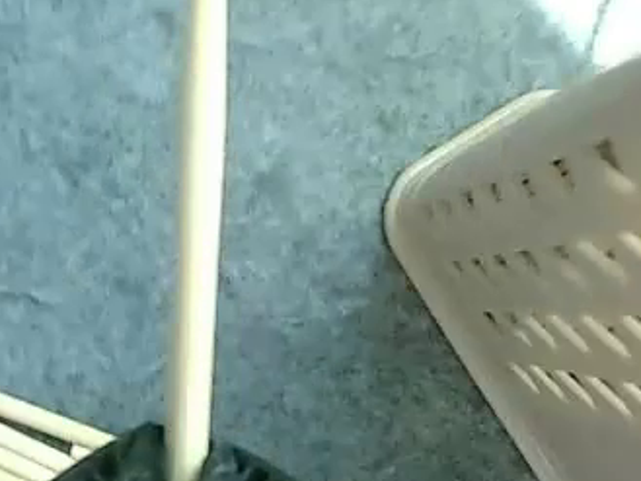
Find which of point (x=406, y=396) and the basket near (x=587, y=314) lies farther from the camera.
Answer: point (x=406, y=396)
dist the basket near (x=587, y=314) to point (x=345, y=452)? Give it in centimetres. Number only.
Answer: 10.6
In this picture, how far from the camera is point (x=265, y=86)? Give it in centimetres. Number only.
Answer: 26.2
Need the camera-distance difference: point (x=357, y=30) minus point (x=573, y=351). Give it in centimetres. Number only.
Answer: 7.6
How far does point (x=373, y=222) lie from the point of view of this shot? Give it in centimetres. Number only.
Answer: 26.5
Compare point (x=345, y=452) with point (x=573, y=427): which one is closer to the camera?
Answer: point (x=573, y=427)
